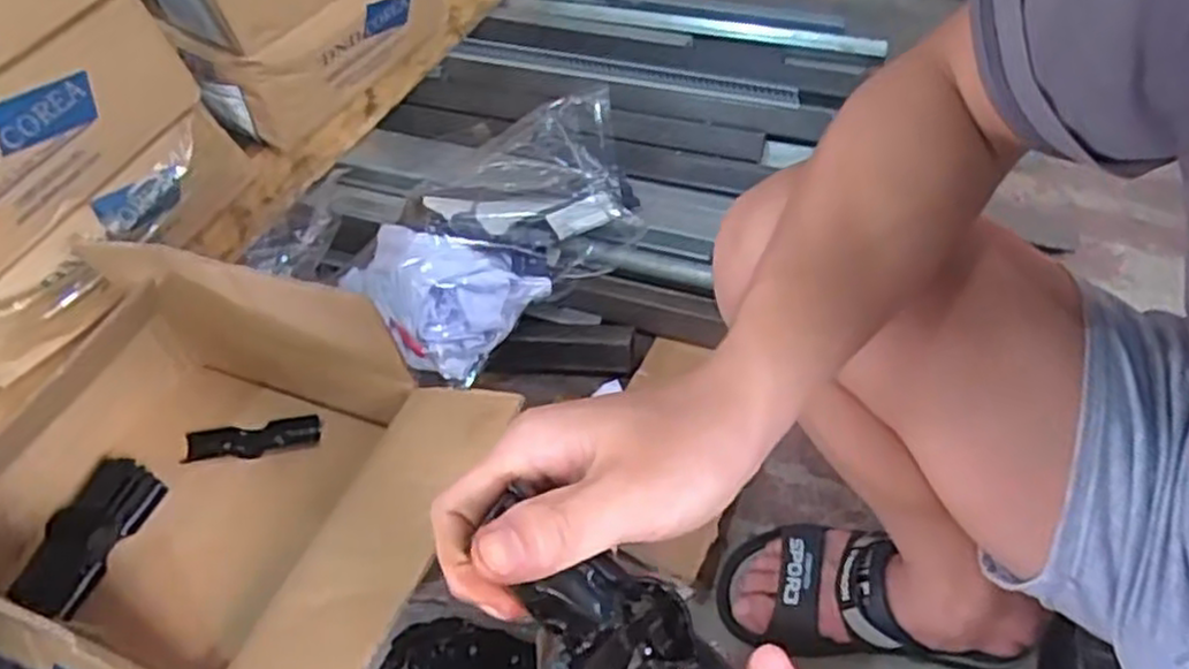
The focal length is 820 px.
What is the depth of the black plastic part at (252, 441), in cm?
80.6
